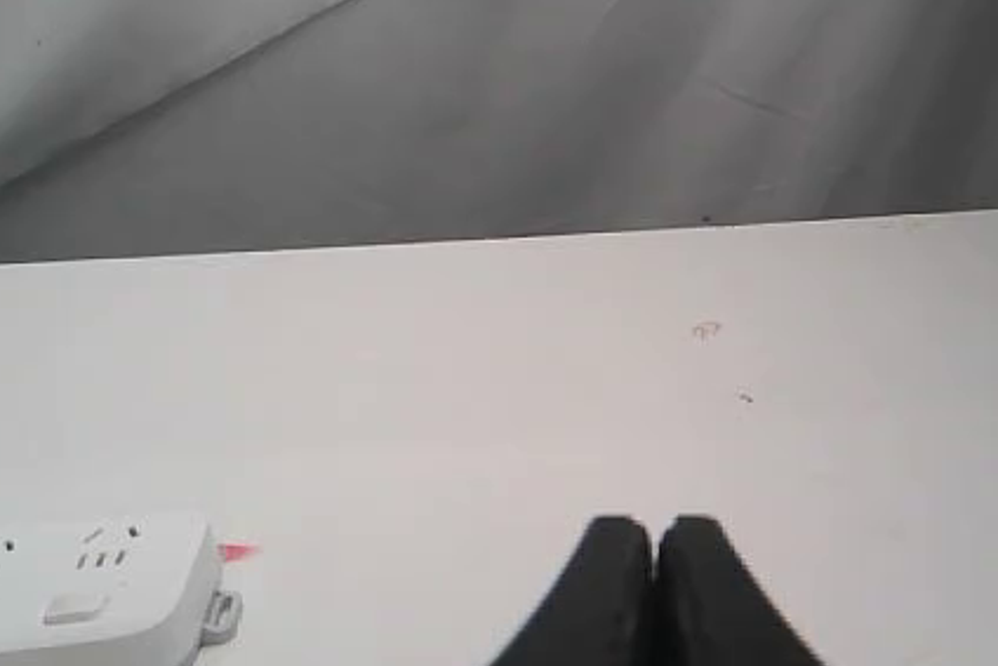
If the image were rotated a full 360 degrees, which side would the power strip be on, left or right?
left
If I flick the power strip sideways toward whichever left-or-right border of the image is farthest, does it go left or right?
right
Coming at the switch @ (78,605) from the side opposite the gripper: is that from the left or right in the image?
left
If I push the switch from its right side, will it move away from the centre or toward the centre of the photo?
away from the centre
